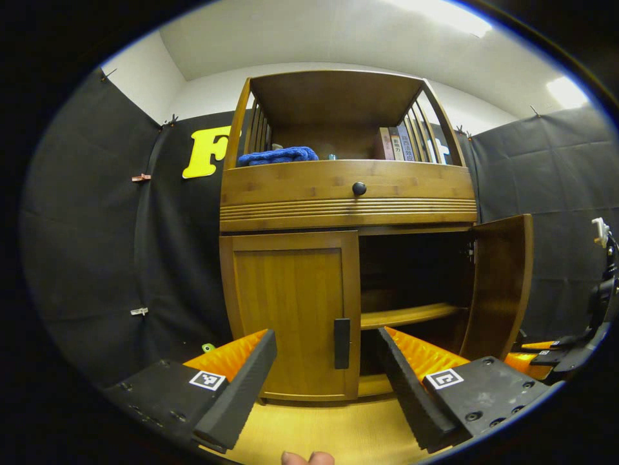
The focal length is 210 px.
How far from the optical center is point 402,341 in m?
0.112

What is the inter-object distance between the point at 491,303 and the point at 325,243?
0.371 meters

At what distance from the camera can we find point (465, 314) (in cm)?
34.5

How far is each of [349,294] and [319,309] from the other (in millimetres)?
71

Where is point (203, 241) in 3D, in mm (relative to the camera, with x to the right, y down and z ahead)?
(-471, 45, 829)

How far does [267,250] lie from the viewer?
1.307 ft

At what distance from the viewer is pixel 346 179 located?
39.3cm

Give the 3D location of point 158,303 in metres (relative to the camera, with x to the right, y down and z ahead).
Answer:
(-0.757, 0.389, 0.767)

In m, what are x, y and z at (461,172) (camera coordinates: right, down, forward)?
(0.350, -0.163, 0.366)

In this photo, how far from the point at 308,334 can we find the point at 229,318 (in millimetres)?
176

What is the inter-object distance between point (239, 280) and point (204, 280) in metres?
0.554

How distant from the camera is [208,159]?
84.7cm

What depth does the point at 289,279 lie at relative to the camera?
39.6cm

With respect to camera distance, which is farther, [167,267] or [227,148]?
[167,267]

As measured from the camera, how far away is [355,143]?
798 millimetres

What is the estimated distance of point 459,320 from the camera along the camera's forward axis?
1.205 feet

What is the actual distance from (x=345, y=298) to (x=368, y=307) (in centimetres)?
18.7

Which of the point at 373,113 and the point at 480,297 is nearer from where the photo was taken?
the point at 480,297

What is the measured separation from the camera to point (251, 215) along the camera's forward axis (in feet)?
1.307

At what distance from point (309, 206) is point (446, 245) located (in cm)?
39.4

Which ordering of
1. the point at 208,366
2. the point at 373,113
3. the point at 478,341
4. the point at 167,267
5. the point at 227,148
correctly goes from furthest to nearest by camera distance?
the point at 167,267 > the point at 373,113 > the point at 227,148 > the point at 478,341 > the point at 208,366

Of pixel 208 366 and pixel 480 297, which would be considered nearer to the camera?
pixel 208 366

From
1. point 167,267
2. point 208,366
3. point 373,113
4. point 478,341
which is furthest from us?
point 167,267
